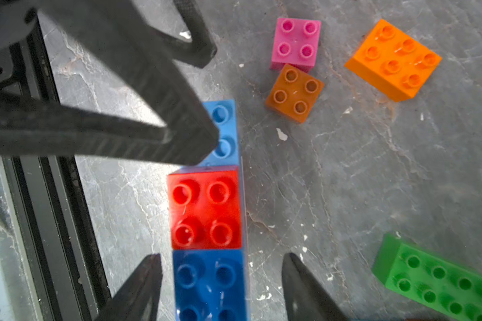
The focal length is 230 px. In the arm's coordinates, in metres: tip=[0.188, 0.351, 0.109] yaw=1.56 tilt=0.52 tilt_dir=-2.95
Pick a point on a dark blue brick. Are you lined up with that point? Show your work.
Dark blue brick: at (210, 284)
Going straight down, the gripper lands at: (221, 265)
Error right in the picture ~ -0.004 m
Error up in the picture ~ -0.005 m
Picture right, in the arm's axes = (cos(yaw), sin(yaw)) = (cos(1.56), sin(1.56)) = (0.011, 1.000)
Picture up, in the arm's axes = (-sin(yaw), cos(yaw)) = (-1.000, 0.011)
Move = error right * picture right + error up * picture up = -0.004 * (0.011, 1.000) + (-0.005) * (-1.000, 0.011) = (0.005, -0.004) m
Goal = tip + move = (0.188, 0.351) + (0.005, -0.004) = (0.193, 0.347) m
Distance to move = sqrt(0.005**2 + (-0.004)**2) = 0.006 m
Lined up (within 0.02 m)? 0.006 < 0.02, so yes
